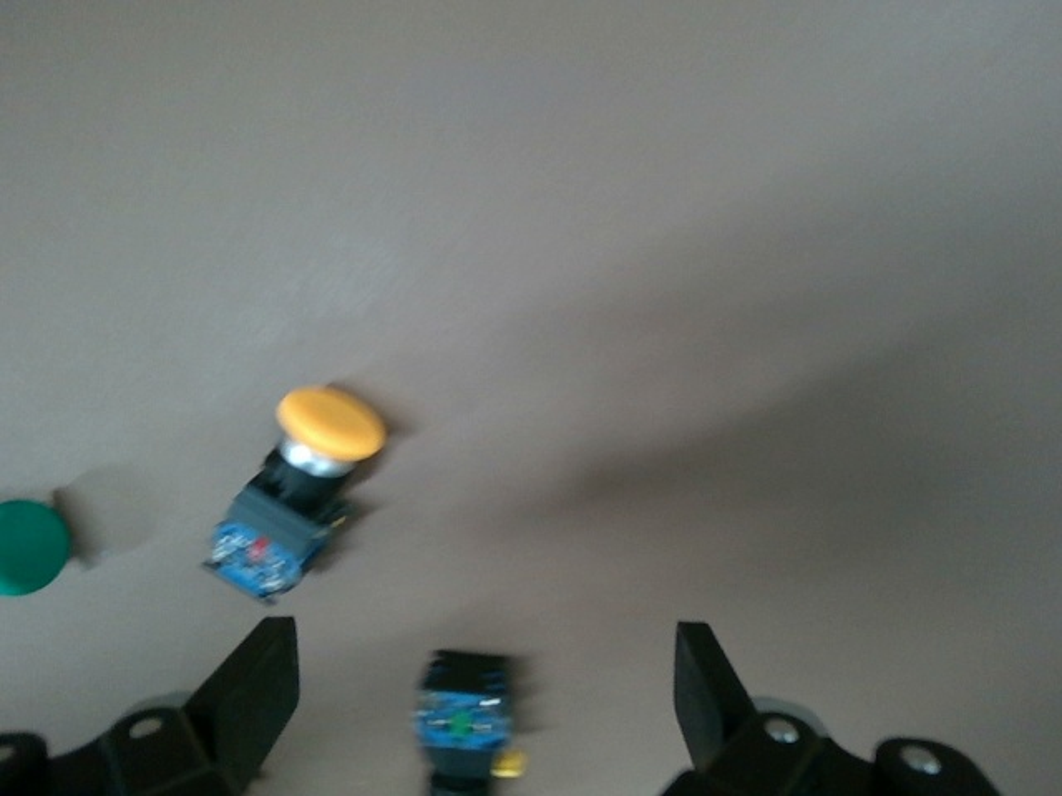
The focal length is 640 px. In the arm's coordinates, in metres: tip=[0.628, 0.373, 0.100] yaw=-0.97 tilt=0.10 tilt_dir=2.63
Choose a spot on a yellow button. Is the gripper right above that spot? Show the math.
Yellow button: pixel (322, 418)
Where the gripper would land: (529, 507)
Offset right in the picture ≈ -0.073 m
Offset up in the picture ≈ 0.042 m
Picture right, in the arm's axes = (cos(yaw), sin(yaw)) = (cos(-0.97), sin(-0.97)) = (0.565, -0.825)
Picture up, in the arm's axes = (-sin(yaw), cos(yaw)) = (0.825, 0.565)
Move = offset right · picture right + offset up · picture up = -0.073 · (0.565, -0.825) + 0.042 · (0.825, 0.565) = (-0.007, 0.084) m
New position = tip + move = (0.628, 0.373) + (-0.007, 0.084) = (0.621, 0.457) m
Distance to move = √((-0.007)² + 0.084²) = 0.084 m
Lined up (within 0.02 m)? 0.084 ≥ 0.02, so no
